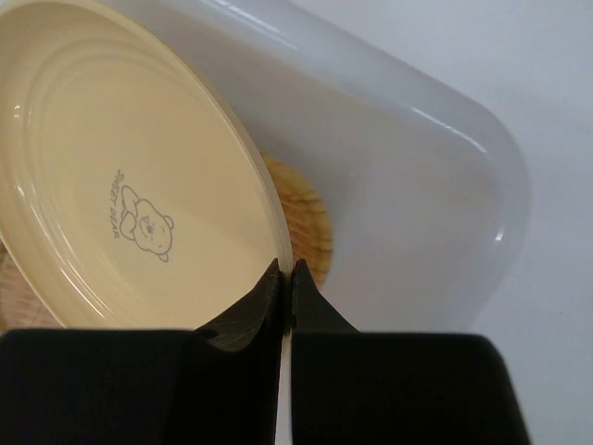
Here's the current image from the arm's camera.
**The spot at (567, 131) and the plate at (120, 185): distance? Measure in cm.**
About 29.4 cm

**The spot at (536, 82) and the spot at (540, 215): distance? Measure in cm.**
About 9.6 cm

**The spot at (87, 118) and the spot at (268, 135): distance? Measure in cm.**
About 10.1 cm

**The spot at (188, 253) and the spot at (526, 300): distance? Measure in cm.**
About 25.9 cm

**hey which is further back, the spot at (268, 135) or the spot at (87, 118)**
The spot at (268, 135)

**camera to the plate at (120, 185) longer than camera to the spot at (567, 131)?**
Nope

**Is the spot at (188, 253) further away from the camera than the spot at (526, 300)?**
Nope

**Depth of the spot at (540, 215) from the viewer? Measure in cm.**
About 27.0 cm

